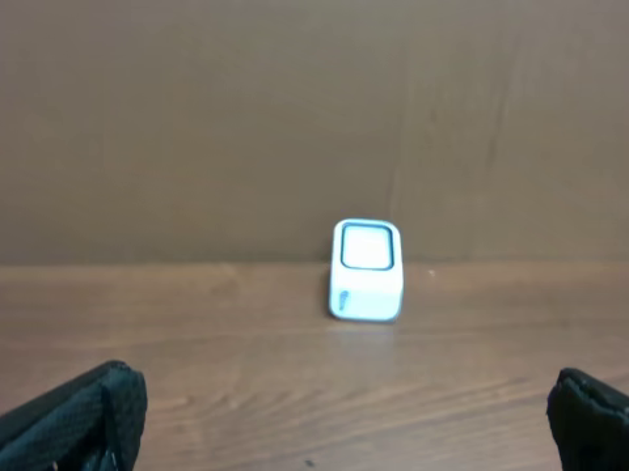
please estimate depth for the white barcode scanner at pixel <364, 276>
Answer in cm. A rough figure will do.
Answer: The white barcode scanner at pixel <364, 276> sits about 54 centimeters away.
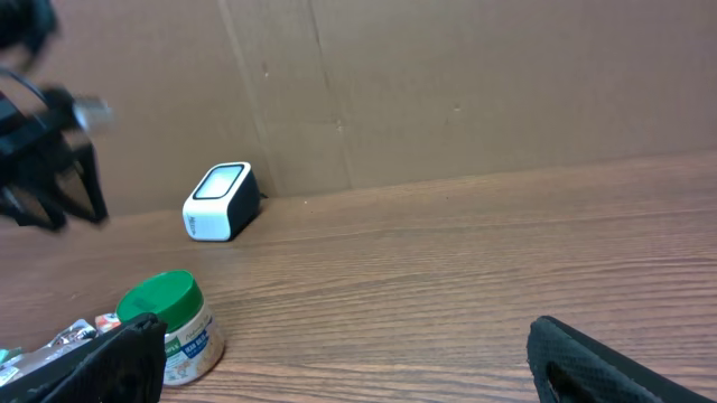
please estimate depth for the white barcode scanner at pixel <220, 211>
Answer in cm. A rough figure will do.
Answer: The white barcode scanner at pixel <220, 211> sits about 55 centimeters away.
